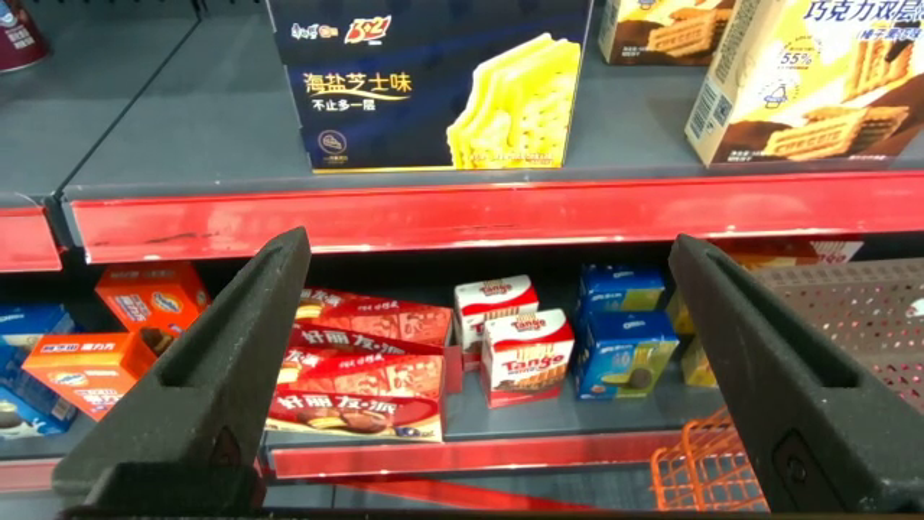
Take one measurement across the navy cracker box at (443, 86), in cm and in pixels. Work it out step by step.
Actual size ~ 16.4 cm
Edge pixels: (292, 86), (575, 86)
Apparent size = 575 - 292 = 283 px
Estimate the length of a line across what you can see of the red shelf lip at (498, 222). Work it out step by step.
Actual size ~ 4.5 cm
Edge pixels: (497, 183), (499, 245)
Apparent size = sqrt((499 - 497)**2 + (245 - 183)**2) = 62 px
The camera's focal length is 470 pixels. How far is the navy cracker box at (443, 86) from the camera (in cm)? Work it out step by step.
Depth = focal length * actual size / apparent size = 470 * 16.4 / 283 = 27.2 cm
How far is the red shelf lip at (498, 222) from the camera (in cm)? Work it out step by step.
Depth = focal length * actual size / apparent size = 470 * 4.5 / 62 = 34.1 cm
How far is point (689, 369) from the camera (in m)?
0.585
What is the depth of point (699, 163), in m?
0.324
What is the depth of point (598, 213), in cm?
33.6
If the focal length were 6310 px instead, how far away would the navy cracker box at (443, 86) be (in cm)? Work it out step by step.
Depth = focal length * actual size / apparent size = 6310 * 16.4 / 283 = 365.7 cm
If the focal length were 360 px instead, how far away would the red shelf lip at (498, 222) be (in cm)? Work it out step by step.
Depth = focal length * actual size / apparent size = 360 * 4.5 / 62 = 26.1 cm
